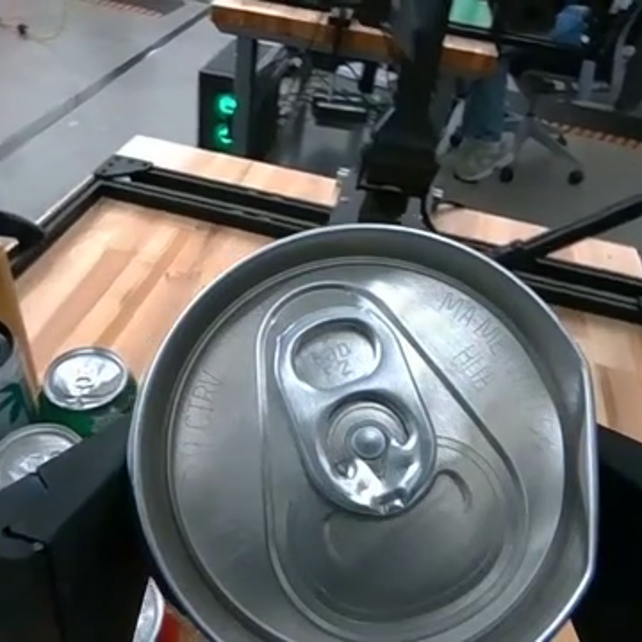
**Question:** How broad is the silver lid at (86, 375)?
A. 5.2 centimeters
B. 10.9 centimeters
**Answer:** A.

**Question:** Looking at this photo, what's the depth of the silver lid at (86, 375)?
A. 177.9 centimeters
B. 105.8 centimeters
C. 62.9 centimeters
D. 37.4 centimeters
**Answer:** D.

